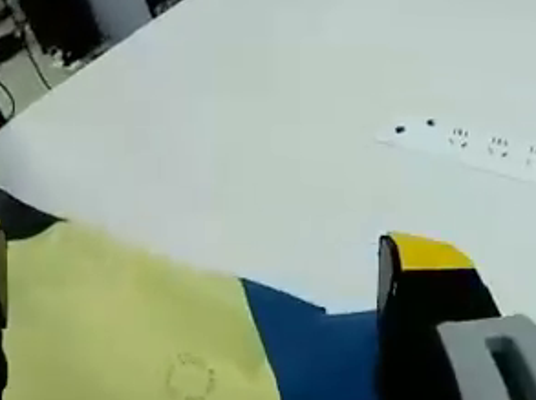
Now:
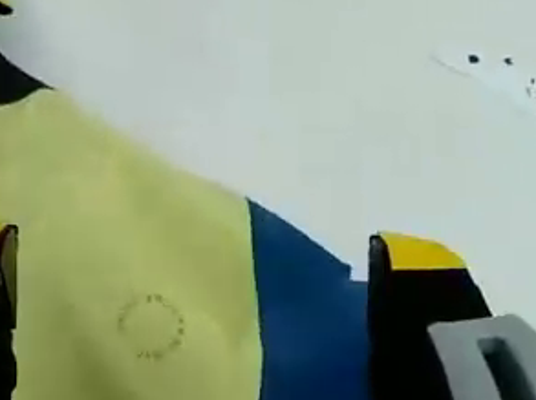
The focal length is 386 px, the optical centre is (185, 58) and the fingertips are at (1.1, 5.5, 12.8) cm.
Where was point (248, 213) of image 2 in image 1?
[242, 289]
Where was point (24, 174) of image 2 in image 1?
[54, 291]
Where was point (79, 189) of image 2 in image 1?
[101, 295]
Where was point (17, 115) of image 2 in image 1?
[38, 246]
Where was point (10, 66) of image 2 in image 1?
[22, 205]
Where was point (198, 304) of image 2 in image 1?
[219, 355]
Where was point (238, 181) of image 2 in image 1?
[228, 267]
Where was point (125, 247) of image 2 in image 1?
[153, 330]
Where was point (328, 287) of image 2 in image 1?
[318, 328]
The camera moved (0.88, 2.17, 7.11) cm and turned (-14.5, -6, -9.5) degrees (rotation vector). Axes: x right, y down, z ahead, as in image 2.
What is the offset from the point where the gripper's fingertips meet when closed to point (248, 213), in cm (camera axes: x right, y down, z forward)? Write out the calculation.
Same point in image 1: (242, 289)
Lens distortion: too large to triangulate
Depth: about 19.1 cm
Right of the camera: about 3.3 cm
Down from the camera: about 8.2 cm
From the fingertips = (right, down, depth) - fingertips = (3.3, 8.2, 19.1) - (1.1, 5.5, 12.8) = (2.2, 2.7, 6.3) cm
Would closing now pinch that exact spot? no
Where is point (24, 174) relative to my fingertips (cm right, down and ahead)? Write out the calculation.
Same point in image 1: (54, 291)
Lens distortion: too large to triangulate
Depth: about 23.0 cm
Right of the camera: about -10.6 cm
Down from the camera: about 7.7 cm
From the fingertips = (right, down, depth) - fingertips = (-10.6, 7.7, 23.0) - (1.1, 5.5, 12.8) = (-11.7, 2.2, 10.2) cm
Would closing now pinch that exact spot? no
